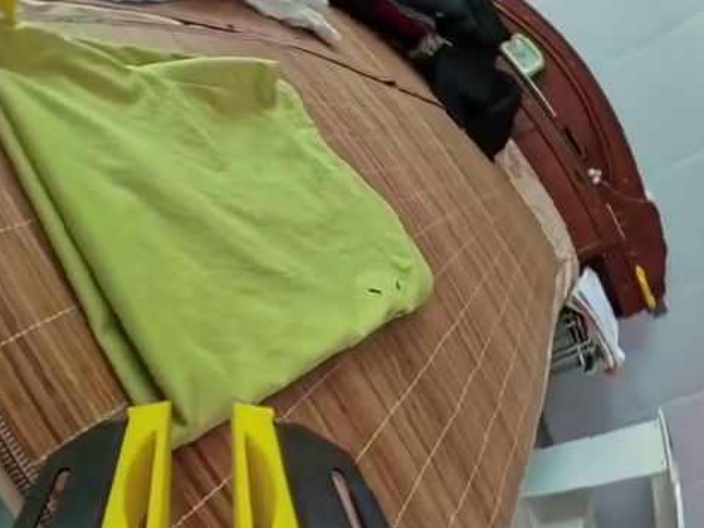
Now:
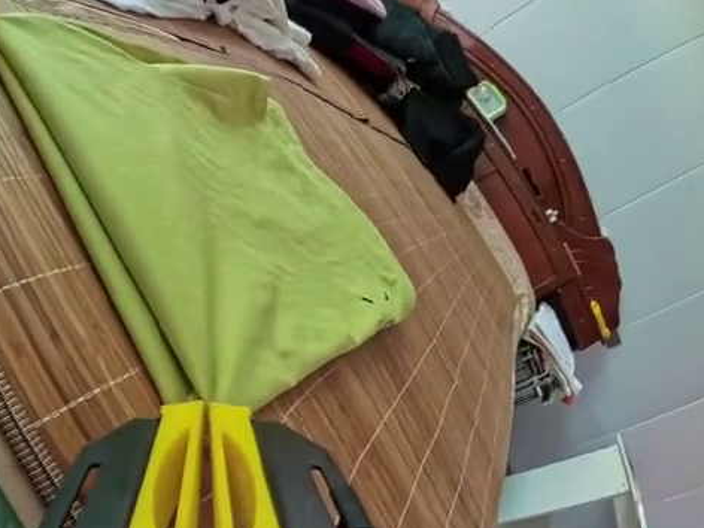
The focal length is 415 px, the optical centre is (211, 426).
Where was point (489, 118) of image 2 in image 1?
[526, 74]
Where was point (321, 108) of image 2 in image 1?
[341, 76]
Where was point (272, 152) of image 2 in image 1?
[280, 140]
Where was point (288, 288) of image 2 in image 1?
[288, 292]
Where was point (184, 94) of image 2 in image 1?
[180, 94]
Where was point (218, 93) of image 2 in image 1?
[218, 86]
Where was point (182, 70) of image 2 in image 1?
[178, 67]
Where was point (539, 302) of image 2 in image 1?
[582, 266]
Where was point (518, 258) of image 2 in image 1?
[560, 220]
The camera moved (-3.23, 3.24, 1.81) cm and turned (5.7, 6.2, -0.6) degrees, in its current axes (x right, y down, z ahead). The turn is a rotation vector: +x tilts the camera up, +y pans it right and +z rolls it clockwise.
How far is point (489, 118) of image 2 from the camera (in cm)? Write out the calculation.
Match in image 1: (526, 74)
Lens distortion: too large to triangulate
Estimated depth ≈ 136.2 cm
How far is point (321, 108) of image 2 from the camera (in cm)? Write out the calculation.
Match in image 1: (341, 76)
Lens distortion: too large to triangulate
Estimated depth ≈ 63.7 cm
